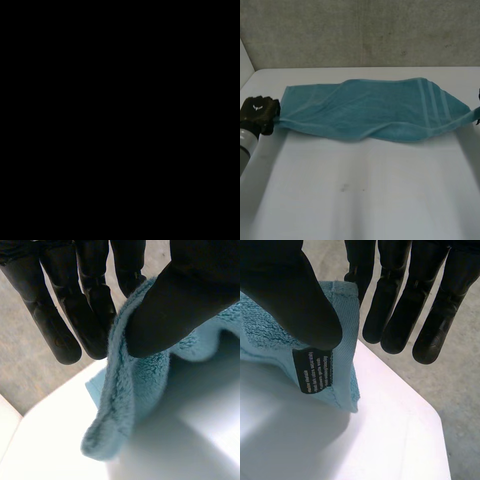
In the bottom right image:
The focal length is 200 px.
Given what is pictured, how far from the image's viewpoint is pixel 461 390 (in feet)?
2.065

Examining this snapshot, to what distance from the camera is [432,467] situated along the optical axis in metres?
0.382

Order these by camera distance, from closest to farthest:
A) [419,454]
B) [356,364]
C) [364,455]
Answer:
[364,455] → [419,454] → [356,364]

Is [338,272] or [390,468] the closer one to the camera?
[390,468]

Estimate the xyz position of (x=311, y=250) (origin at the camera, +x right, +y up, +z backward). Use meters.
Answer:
(-0.164, 0.372, -0.667)

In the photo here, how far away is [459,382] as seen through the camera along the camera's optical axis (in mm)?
626

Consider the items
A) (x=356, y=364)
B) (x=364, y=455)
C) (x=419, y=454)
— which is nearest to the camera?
(x=364, y=455)

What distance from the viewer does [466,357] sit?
1.974 feet

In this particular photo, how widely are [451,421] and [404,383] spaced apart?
21.1 cm

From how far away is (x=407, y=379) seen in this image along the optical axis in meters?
0.673

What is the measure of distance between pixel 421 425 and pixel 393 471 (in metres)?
0.217

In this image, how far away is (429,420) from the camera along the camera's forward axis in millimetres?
554

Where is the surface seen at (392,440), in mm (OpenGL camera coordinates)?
(60, -146, -357)

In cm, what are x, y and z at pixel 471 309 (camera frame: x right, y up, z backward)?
(32.9, 14.9, -56.7)

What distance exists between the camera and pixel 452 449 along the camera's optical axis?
0.684 metres

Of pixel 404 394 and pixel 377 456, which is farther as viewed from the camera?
pixel 404 394

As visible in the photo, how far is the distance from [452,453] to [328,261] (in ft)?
2.602

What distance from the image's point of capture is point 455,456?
2.257 feet

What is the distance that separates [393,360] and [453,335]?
0.675ft

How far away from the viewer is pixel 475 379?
608mm

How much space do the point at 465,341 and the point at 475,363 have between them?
0.250ft

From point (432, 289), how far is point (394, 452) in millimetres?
471

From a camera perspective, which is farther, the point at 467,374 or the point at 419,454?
the point at 467,374
